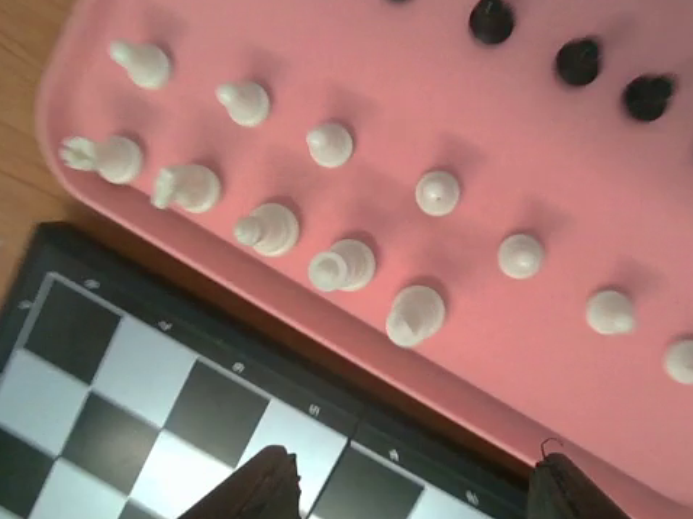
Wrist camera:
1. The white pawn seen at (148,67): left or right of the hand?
From what I can see, left.
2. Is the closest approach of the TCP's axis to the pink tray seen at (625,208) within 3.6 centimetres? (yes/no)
no
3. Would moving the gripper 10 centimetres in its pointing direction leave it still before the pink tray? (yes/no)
yes
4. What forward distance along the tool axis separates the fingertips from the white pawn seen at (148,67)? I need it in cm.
I'd say 14.4 centimetres.
